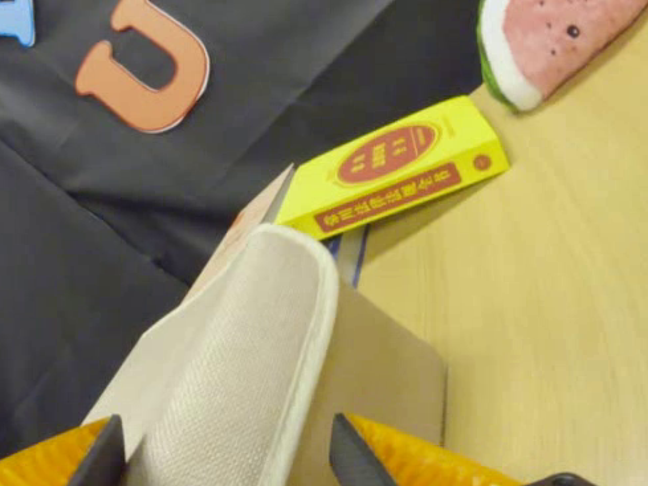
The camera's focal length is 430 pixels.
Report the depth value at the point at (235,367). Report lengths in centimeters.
~14.5 cm
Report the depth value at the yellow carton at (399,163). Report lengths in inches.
~17.3 in
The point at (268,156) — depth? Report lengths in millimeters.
~846 mm
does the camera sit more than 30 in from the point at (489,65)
No
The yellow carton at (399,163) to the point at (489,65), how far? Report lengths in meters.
~0.174 m
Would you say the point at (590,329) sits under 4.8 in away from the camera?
No
